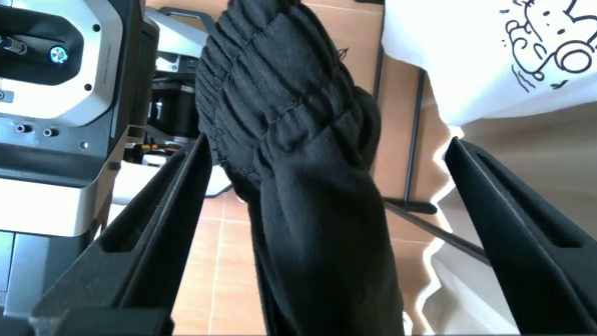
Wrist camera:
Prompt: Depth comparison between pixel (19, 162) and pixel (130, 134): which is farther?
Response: Pixel (130, 134) is further.

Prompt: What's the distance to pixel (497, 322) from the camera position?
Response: It's 78.1 centimeters away.

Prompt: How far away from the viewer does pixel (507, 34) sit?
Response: That's 55.5 centimeters.

